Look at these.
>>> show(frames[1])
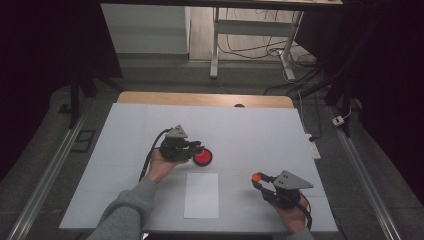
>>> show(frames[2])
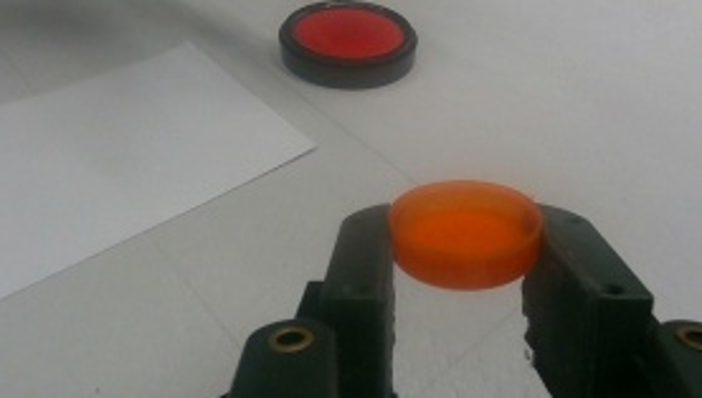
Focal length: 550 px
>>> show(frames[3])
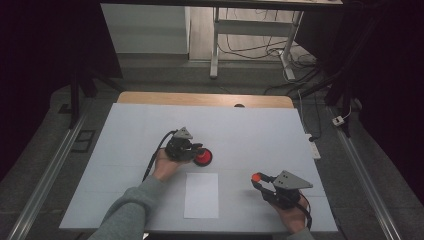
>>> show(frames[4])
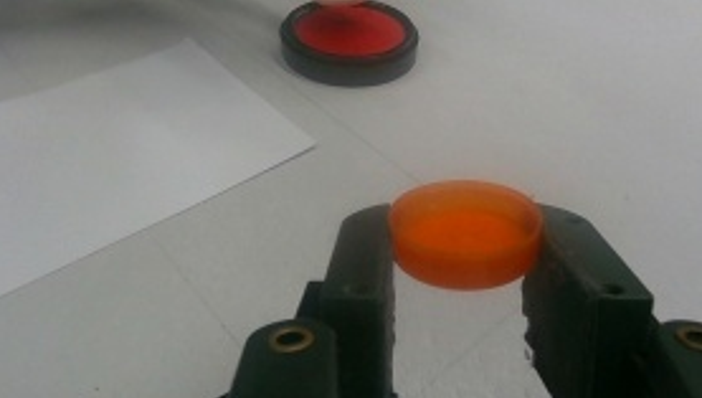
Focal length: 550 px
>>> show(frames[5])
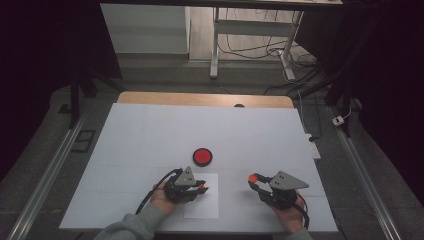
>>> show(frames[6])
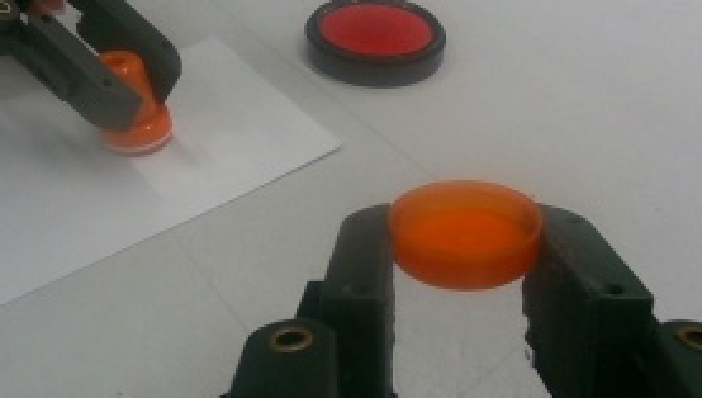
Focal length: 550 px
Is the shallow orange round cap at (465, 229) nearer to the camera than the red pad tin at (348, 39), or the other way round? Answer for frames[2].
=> The shallow orange round cap, it seems.
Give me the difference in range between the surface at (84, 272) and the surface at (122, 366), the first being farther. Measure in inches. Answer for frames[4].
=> The surface at (84, 272) sits 1.0 inches further back.
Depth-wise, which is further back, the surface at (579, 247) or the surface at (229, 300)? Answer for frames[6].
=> Looks like the surface at (229, 300).
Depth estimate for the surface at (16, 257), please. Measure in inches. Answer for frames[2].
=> 7.5 inches, roughly.
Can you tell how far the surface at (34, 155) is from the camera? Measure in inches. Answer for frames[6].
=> About 8.6 inches from the camera.
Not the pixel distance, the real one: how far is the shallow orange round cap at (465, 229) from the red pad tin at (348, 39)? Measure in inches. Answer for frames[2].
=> 8.3 inches or so.
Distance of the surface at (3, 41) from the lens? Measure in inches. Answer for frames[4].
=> 11.3 inches or so.
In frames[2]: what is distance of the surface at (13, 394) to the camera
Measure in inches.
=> I'd say 6.1 inches.
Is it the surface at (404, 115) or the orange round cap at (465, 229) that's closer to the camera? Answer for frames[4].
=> The orange round cap at (465, 229) is closer.
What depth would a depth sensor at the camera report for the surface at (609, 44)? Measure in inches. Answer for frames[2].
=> Somewhere near 12.0 inches.
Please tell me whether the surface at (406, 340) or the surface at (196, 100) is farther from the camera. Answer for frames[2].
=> Looks like the surface at (196, 100).
